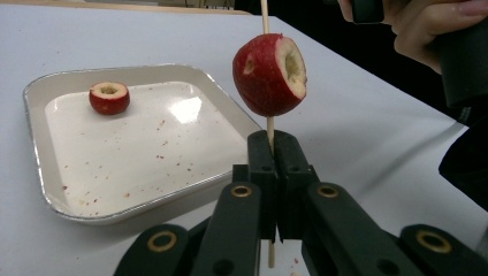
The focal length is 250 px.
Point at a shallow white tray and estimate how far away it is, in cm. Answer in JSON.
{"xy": [122, 162], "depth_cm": 17.2}
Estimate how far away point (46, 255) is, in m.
0.124
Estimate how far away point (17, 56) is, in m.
0.238
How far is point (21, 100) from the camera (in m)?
0.198
